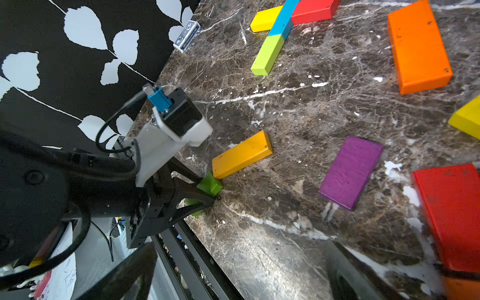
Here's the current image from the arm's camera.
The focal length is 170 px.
Next: overall length of the purple block at pixel 349,173. Answer in cm. No need to be exact. Just the number.

6

I'd like to know the width of the yellow block at pixel 254,149. Answer in cm. No need to be exact. Just the number.

3

What's the z-distance of the yellow block at pixel 254,149 from the camera? Answer in cm. No need to be exact. Just the number.

22

What depth does the camera see the green block at pixel 274,42 at? Answer in cm. No need to be exact. Just the number.

27

What gripper opening do I need for the green block at pixel 274,42? Answer in cm. No need to be exact. Just the number.

3

Determine the length of the yellow block at pixel 254,149. Answer in cm. No need to be exact. Just the number.

9

Tell me: the red block at pixel 312,10 or the purple block at pixel 349,173, which is nearer the camera?

purple block

